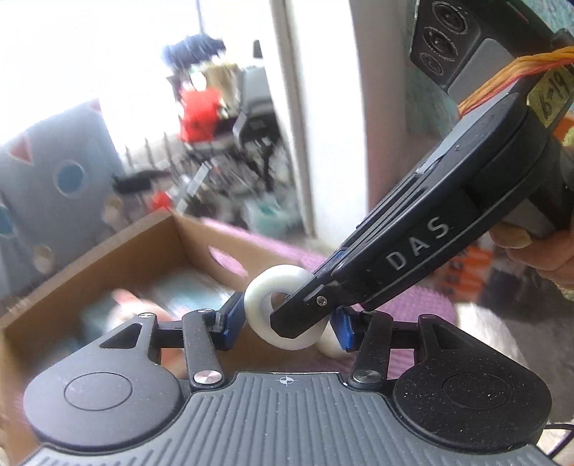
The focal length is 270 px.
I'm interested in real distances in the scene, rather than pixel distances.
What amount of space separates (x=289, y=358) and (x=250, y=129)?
43.64 inches

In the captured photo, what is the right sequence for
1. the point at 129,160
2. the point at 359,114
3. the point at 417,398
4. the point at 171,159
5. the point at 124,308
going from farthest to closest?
1. the point at 171,159
2. the point at 129,160
3. the point at 359,114
4. the point at 124,308
5. the point at 417,398

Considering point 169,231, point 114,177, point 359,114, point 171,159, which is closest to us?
point 169,231

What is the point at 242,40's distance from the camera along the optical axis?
1563mm

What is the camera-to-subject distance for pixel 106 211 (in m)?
1.408

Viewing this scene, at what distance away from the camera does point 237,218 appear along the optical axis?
1.299m

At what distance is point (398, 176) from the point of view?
3.894ft

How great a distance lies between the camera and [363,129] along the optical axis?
33.74 inches

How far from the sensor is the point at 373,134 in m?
0.918

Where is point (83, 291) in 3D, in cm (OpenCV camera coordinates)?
(-31.4, 8.2, 31.9)

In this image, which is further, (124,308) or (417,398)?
(124,308)

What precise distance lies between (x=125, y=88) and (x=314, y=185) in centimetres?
133.6

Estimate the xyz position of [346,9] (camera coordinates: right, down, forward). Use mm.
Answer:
(185, -736, 624)

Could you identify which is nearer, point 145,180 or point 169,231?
point 169,231

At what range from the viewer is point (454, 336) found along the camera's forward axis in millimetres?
78

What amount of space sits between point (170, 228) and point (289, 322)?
0.372 meters

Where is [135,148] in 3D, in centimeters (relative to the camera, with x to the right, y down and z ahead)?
(-98.4, -57.0, 146.9)

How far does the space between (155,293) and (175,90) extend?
1650 millimetres

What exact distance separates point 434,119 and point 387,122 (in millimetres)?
308

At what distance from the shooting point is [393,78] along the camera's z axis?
0.947 meters

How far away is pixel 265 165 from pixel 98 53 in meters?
1.448

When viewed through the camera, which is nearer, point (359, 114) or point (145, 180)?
point (359, 114)

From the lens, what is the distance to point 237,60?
1.738 m
